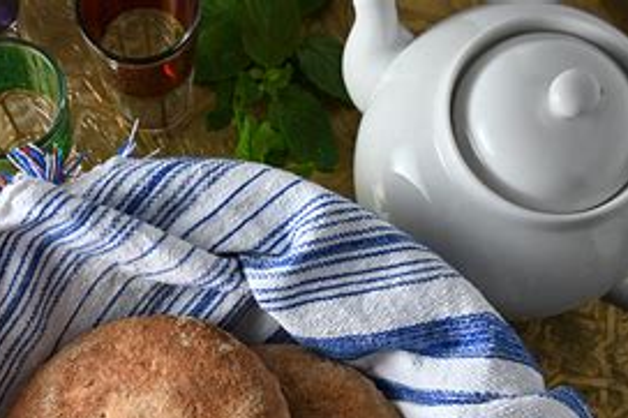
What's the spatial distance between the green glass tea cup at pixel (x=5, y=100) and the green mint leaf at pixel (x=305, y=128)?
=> around 156 mm
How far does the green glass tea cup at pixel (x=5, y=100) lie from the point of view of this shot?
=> around 936 mm
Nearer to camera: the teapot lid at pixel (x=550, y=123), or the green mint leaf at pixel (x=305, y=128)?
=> the teapot lid
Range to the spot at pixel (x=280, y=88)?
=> around 901 mm
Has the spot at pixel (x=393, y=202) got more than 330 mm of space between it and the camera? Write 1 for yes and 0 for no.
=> 1
